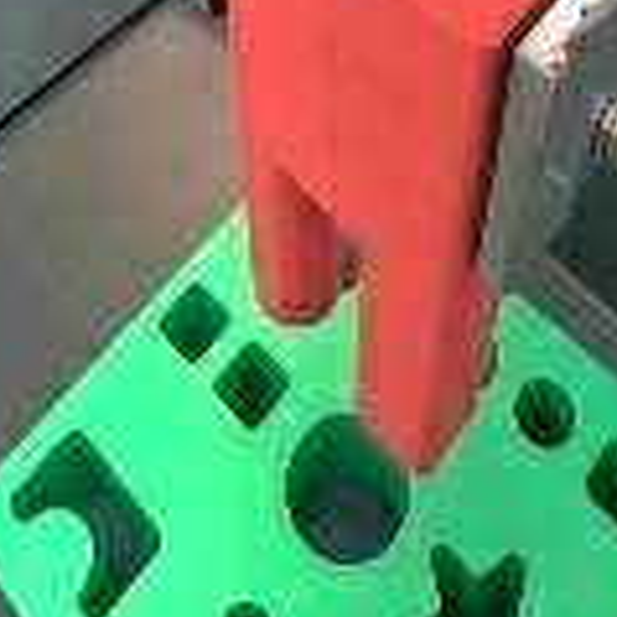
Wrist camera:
Point to the board, then give the depth in centimetres.
<220, 526>, 34.6 centimeters

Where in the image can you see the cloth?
I can't tell, because I don't see any cloth.

Which is nearer in depth, point <106, 588> or point <365, 204>?
Point <365, 204>.

Please verify whether the lens is less than 23 centimeters from point <614, 500>. Answer yes or no.
No.

